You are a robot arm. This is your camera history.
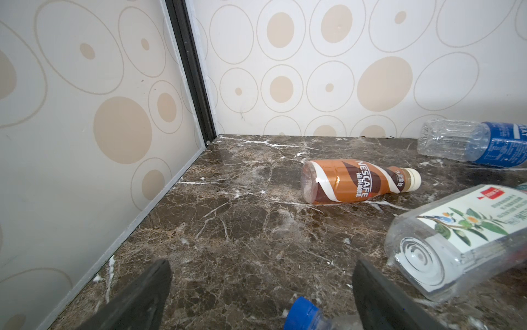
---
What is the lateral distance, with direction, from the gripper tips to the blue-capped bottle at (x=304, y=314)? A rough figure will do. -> 3 cm right.
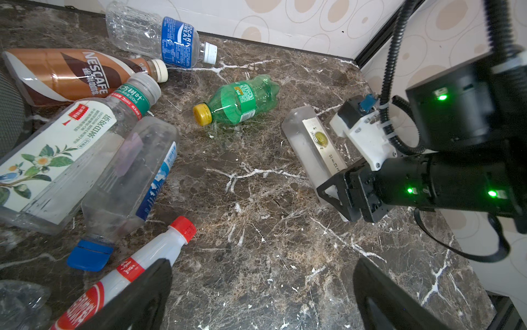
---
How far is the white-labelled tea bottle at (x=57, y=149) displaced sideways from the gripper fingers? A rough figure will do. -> 20 cm left.
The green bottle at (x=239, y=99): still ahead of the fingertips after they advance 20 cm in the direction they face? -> Yes.
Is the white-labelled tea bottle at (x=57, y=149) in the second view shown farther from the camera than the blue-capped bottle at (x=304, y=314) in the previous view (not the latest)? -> Yes.
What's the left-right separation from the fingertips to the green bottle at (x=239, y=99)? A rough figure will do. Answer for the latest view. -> 3 cm left.
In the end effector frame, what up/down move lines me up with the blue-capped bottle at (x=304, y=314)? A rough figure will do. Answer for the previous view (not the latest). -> 7 cm down.
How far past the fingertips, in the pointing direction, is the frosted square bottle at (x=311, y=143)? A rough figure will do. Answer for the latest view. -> Around 25 cm.
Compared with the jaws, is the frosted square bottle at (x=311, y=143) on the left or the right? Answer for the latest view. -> Right.
